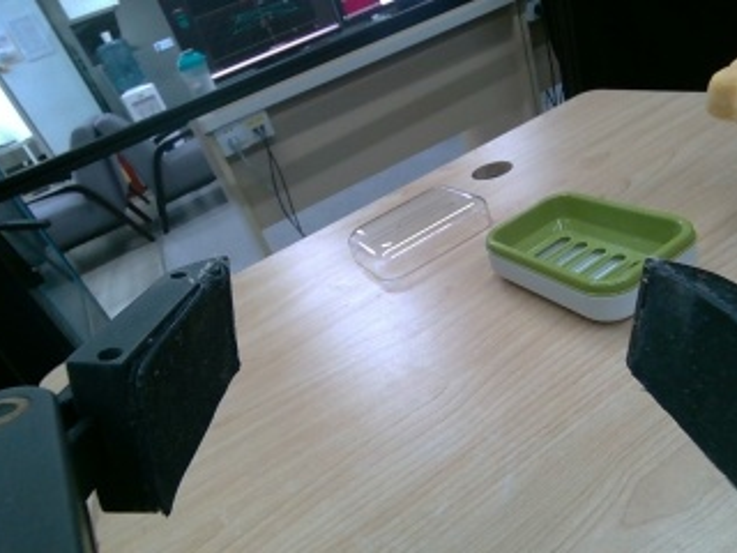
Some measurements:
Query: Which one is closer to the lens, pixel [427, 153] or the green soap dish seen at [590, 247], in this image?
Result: Should be the green soap dish seen at [590, 247].
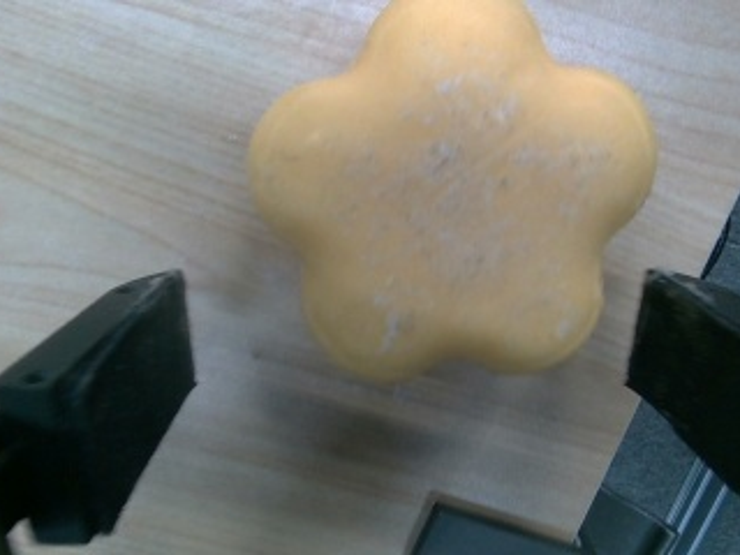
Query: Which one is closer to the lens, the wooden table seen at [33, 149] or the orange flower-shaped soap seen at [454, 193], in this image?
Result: Should be the orange flower-shaped soap.
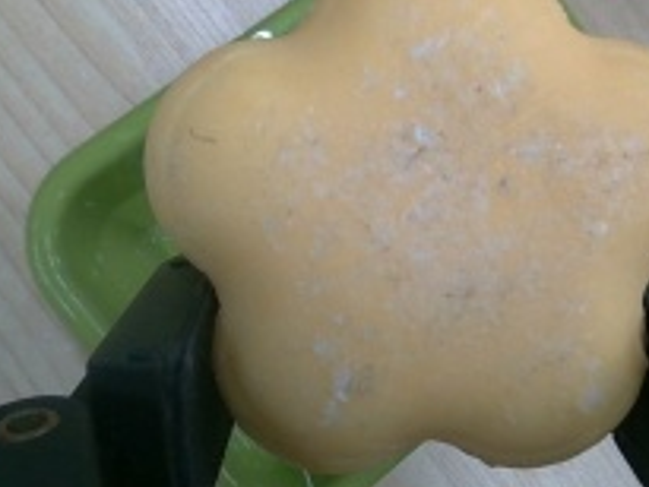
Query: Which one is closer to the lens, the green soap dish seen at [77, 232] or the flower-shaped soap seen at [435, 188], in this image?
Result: Should be the flower-shaped soap.
